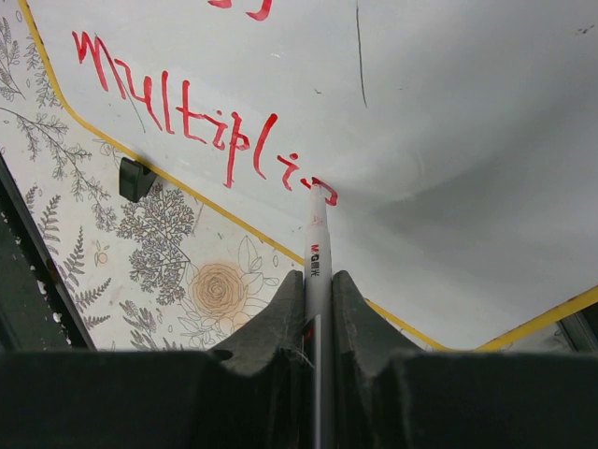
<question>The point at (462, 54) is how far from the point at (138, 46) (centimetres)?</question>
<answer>14 centimetres</answer>
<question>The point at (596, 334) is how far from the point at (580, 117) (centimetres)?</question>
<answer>14 centimetres</answer>
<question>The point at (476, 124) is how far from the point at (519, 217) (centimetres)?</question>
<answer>4 centimetres</answer>
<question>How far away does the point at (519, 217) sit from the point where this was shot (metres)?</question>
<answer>0.14 metres</answer>
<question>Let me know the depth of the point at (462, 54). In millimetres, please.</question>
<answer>114 millimetres</answer>
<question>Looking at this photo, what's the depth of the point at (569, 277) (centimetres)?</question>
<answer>15 centimetres</answer>
